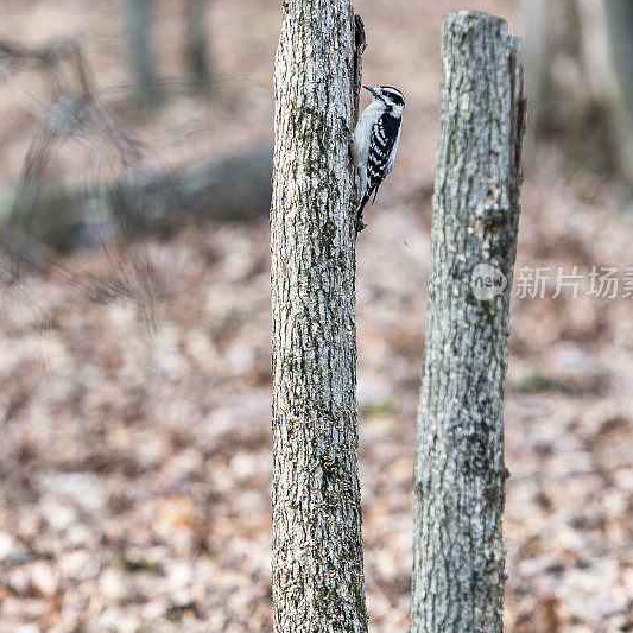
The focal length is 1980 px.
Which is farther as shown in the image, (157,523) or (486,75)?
(157,523)

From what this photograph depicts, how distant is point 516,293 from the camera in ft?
48.8

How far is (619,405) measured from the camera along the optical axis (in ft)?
41.5

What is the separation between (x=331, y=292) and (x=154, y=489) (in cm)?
588

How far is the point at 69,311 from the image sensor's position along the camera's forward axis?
15.1 m

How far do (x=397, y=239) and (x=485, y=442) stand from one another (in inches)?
408

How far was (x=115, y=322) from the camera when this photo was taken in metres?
14.8

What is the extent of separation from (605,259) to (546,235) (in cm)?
73

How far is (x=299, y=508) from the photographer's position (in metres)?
5.91

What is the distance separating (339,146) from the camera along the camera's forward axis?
568 cm

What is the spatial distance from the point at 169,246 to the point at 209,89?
30.3 feet

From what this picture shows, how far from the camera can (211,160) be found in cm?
1699

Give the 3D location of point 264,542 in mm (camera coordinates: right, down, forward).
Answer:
(-276, 1189, 10464)

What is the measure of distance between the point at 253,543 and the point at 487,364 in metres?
4.73

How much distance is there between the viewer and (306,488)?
5.88 m

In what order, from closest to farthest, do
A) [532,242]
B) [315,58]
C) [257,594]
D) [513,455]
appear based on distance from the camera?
1. [315,58]
2. [257,594]
3. [513,455]
4. [532,242]

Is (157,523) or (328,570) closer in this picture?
(328,570)

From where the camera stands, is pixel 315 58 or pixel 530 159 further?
pixel 530 159

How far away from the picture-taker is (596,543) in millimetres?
10208

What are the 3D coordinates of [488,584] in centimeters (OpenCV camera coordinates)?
(53, 83, 615)

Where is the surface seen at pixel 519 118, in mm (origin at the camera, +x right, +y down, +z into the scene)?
(597, -584, 5842)

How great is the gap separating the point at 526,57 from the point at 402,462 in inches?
299

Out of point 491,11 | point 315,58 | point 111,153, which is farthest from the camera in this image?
point 491,11
